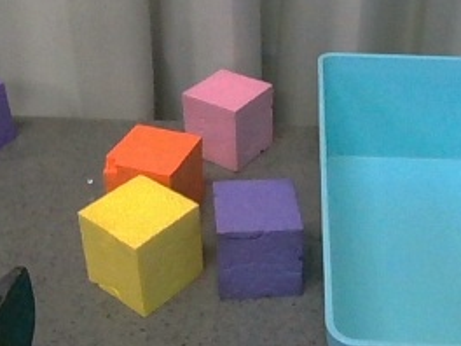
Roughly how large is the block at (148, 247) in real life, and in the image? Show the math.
Real size ≈ 8.3 cm
Edges: (111, 192), (178, 292)
Size in the image = √((178 − 111)² + (292 − 192)²) = 120 px
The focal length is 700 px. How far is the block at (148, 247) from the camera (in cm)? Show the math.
Depth = focal length × real size ÷ size in the image = 700 × 8.3 ÷ 120 = 48.4 cm
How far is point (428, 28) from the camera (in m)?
0.708
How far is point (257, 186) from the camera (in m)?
0.493
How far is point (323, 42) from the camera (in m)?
0.694
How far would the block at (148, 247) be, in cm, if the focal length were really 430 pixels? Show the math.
Depth = focal length × real size ÷ size in the image = 430 × 8.3 ÷ 120 = 29.7 cm
